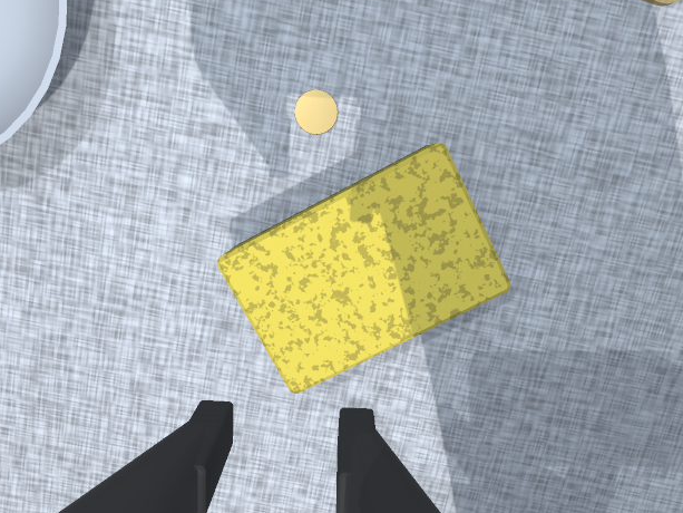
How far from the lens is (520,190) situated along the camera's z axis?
23.5 centimetres

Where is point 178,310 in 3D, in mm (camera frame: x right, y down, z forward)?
(-80, 27, 249)

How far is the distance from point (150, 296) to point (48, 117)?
94 millimetres

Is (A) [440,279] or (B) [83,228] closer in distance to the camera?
(A) [440,279]

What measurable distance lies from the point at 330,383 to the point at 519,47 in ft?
0.59

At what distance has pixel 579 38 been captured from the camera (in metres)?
0.22

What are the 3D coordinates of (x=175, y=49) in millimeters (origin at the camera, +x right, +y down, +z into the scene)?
(-74, -92, 226)

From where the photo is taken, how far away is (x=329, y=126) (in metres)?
0.23

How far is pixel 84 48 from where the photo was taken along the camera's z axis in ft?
0.74

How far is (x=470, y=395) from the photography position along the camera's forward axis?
0.26 meters

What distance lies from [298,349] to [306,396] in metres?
0.05

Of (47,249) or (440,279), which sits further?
(47,249)

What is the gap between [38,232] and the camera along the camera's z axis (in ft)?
0.80

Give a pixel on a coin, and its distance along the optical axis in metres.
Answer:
[315, 112], 0.228 metres

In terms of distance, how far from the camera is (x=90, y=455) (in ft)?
0.87

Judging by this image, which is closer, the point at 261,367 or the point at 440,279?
the point at 440,279

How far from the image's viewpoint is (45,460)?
0.869 ft

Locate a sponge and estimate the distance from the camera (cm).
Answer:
[366,269], 21.2 cm

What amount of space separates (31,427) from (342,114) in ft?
0.74
